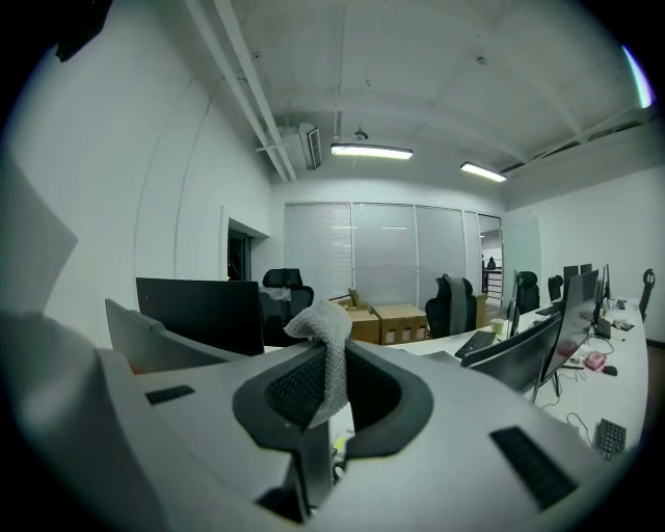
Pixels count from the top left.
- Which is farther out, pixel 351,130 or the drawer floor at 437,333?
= no drawer floor in view
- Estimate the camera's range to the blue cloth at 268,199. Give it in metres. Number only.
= not in view
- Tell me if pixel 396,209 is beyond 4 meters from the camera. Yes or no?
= no
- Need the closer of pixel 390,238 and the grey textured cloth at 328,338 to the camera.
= grey textured cloth at 328,338
